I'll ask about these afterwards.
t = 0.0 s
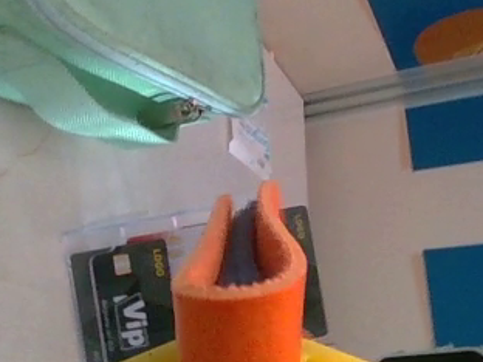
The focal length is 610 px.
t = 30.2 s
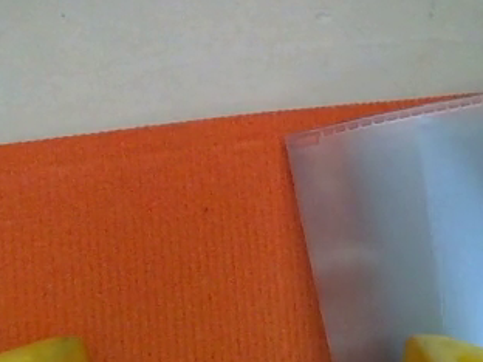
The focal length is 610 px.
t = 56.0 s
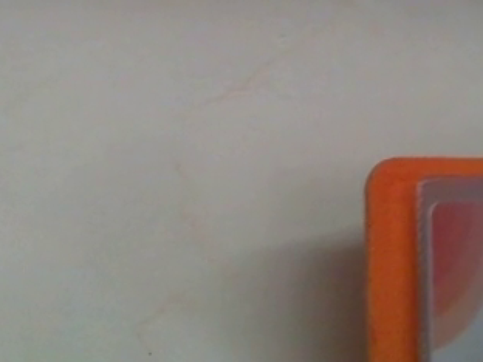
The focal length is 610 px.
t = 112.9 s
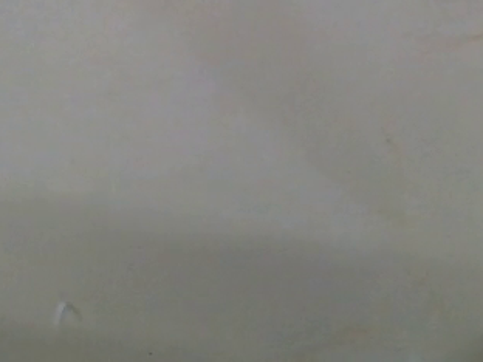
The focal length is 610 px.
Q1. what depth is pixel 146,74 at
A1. 9.5 cm

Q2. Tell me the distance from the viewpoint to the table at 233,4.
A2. 9.2 cm

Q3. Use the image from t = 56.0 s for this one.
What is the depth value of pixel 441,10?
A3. 16.1 cm

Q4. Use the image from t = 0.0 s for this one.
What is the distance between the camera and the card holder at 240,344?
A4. 5.7 cm

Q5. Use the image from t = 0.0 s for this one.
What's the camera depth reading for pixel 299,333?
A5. 6.3 cm

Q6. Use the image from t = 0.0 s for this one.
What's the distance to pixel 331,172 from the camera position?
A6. 88.5 cm

